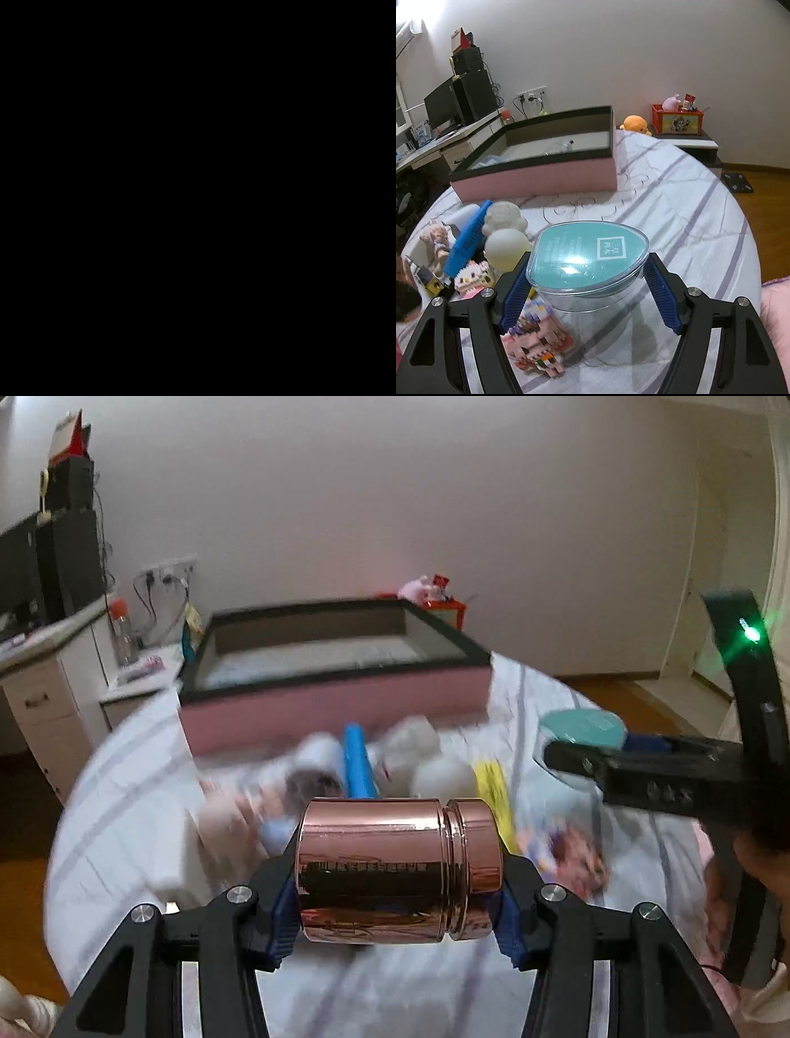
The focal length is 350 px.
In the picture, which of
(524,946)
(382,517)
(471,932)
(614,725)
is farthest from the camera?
(382,517)

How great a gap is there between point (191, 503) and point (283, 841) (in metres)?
1.34

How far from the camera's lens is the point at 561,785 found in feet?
0.80

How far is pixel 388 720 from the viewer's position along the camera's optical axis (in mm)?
302

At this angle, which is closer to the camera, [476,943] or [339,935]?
[339,935]

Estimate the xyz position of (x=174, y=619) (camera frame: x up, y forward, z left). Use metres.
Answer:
(0.396, 1.115, 0.857)

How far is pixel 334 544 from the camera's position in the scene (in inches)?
48.10

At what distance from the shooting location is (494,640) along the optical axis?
1.72 meters

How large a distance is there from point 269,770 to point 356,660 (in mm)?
202

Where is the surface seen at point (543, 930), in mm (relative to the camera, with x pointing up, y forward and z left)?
(-48, 63, -34)

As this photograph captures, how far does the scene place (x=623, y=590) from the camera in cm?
185.5

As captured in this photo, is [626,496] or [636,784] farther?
[626,496]

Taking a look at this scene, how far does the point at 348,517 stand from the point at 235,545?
1.467ft

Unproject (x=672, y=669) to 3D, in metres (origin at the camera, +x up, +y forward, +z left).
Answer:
(0.497, 2.449, -2.602)

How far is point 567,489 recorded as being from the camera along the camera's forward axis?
137.1cm

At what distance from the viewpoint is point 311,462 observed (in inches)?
39.68

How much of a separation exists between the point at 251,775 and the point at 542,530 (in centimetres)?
180.1

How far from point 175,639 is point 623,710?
7.986ft

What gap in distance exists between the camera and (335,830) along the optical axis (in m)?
0.08

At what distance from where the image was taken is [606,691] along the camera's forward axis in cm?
206.0

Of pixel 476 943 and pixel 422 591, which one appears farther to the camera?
pixel 422 591

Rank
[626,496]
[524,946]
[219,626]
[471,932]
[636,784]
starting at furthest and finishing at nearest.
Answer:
[626,496], [219,626], [636,784], [471,932], [524,946]

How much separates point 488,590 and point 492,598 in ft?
0.16
